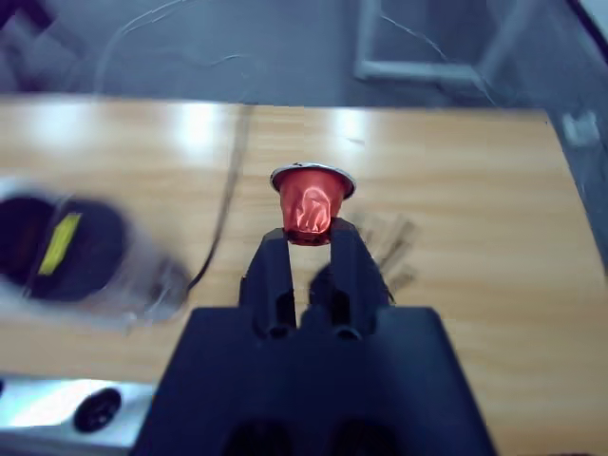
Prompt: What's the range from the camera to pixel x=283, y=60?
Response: 167.8 cm

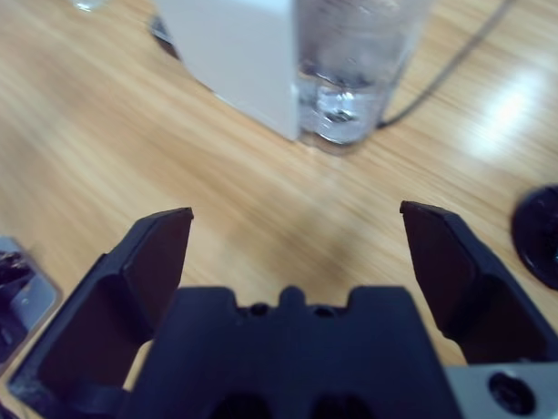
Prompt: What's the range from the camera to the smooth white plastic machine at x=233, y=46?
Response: 24.3 cm

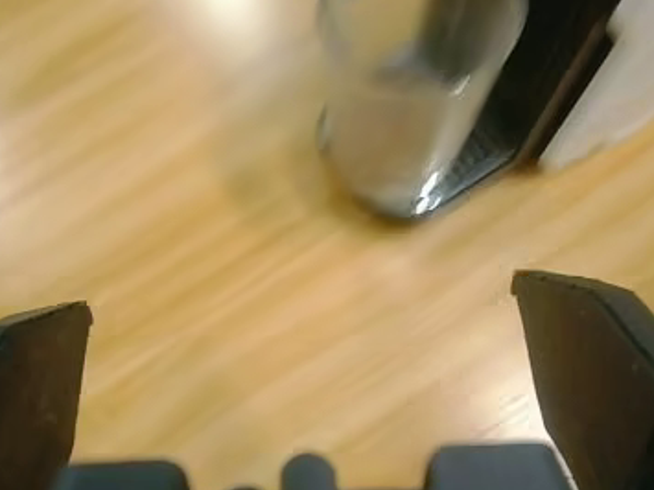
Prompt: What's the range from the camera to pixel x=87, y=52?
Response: 34.3 cm

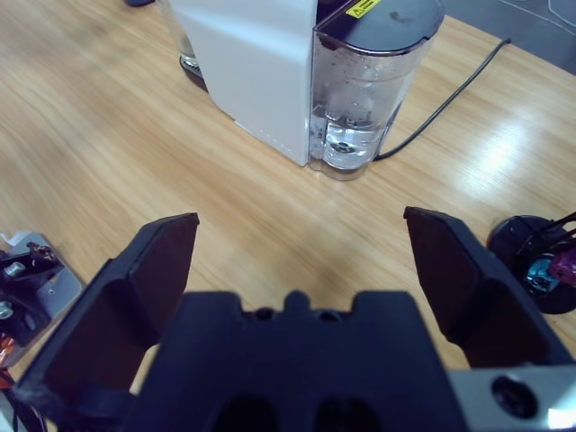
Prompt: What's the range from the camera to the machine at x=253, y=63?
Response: 25.8 cm

